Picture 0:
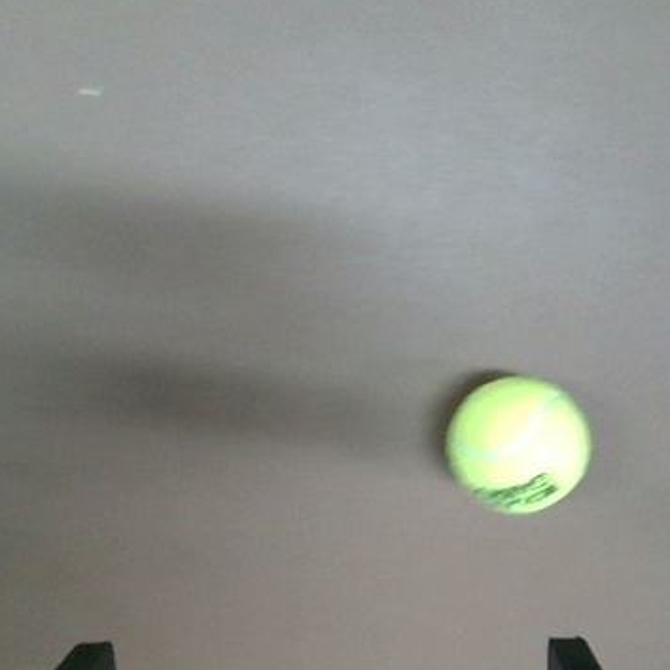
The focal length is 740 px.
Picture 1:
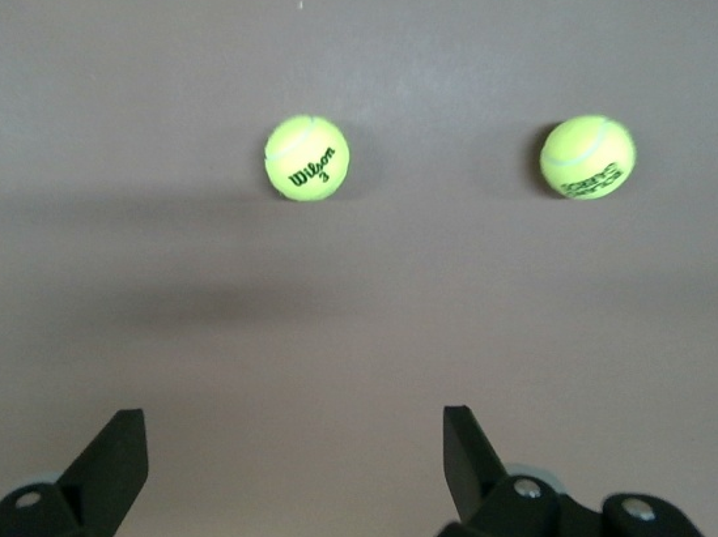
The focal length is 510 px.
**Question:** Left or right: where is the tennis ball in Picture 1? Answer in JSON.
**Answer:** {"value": "right"}

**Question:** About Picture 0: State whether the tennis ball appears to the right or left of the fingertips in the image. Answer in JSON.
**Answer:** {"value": "right"}

